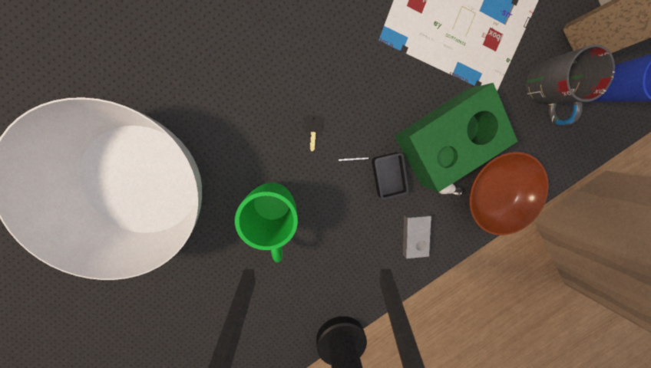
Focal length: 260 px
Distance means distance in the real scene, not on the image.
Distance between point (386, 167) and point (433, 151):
7.6 centimeters
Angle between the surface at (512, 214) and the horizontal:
41°
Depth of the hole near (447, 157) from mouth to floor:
0.9 centimeters
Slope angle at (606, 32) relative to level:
63°
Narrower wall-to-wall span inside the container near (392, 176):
4.0 centimeters
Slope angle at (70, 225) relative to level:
70°
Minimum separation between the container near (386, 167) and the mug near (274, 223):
13.4 centimeters
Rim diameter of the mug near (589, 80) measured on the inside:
6.8 centimeters
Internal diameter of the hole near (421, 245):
1.9 centimeters
